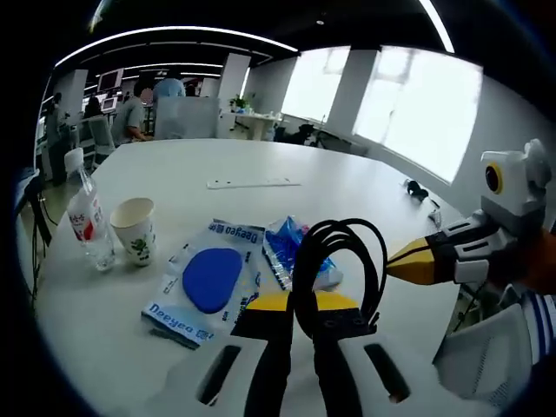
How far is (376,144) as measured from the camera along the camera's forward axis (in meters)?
2.348

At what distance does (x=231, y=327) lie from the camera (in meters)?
0.170

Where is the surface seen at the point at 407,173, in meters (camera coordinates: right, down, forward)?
(1.456, -0.530, 2.054)

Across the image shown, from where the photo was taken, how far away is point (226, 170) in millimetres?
543

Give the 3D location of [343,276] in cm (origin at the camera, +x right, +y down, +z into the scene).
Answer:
(8.2, 10.8, 29.6)

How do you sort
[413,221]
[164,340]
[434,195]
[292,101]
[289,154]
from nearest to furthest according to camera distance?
[164,340]
[413,221]
[289,154]
[434,195]
[292,101]

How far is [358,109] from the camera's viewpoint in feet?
8.029

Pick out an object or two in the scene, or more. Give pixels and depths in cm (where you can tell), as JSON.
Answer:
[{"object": "white table", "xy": [286, 174], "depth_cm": 63.9}, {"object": "white pouch", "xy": [204, 282], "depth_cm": 20.5}, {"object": "black coiled cable", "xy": [334, 261]}, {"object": "cup", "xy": [132, 231]}]

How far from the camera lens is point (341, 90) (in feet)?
8.530

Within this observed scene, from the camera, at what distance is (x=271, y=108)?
170.91 inches

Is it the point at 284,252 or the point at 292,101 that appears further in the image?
the point at 292,101

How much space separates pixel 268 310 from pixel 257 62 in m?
6.891

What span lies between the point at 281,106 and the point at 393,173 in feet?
12.037

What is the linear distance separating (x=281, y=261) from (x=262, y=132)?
3.736 metres

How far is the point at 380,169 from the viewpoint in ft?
4.405

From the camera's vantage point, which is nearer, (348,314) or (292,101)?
(348,314)

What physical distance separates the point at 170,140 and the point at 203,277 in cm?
85.5

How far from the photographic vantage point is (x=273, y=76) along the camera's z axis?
413.5cm
